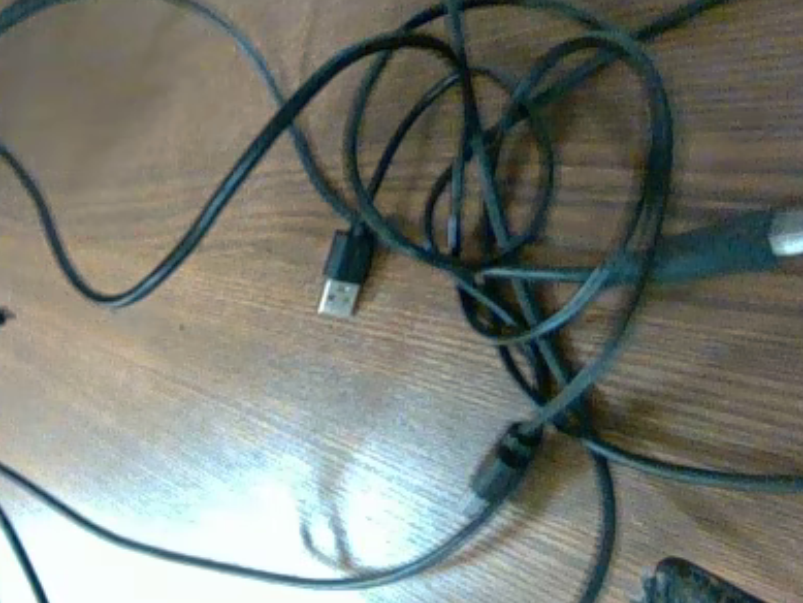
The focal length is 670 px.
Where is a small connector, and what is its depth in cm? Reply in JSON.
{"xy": [347, 263], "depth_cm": 23.4}
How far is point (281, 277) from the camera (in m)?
0.28
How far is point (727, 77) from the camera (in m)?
0.15
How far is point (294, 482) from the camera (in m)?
0.26
